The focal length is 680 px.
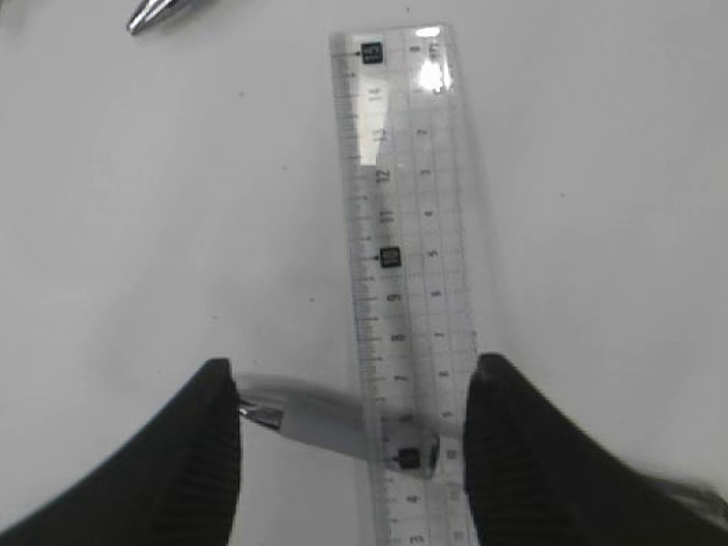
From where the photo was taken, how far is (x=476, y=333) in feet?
0.591

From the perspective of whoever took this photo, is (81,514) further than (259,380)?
No

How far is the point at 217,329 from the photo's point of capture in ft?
0.596

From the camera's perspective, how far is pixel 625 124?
0.168 m

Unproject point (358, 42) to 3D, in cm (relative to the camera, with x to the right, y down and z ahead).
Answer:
(-0.1, -5.7, 16.6)

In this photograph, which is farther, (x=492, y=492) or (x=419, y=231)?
(x=419, y=231)

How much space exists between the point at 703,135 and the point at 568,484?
0.121 m

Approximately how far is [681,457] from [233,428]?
13.0 centimetres

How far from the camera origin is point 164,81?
6.65 inches

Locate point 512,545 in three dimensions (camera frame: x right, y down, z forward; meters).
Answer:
(0.020, 0.037, 0.097)

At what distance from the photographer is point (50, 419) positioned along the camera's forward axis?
0.189 m

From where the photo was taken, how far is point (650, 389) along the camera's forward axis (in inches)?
7.15

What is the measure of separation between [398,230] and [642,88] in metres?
0.069

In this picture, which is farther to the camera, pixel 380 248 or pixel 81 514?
pixel 380 248

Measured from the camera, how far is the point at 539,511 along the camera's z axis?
0.276ft

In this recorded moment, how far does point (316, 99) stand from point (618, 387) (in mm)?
108

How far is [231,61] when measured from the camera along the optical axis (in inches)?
6.59
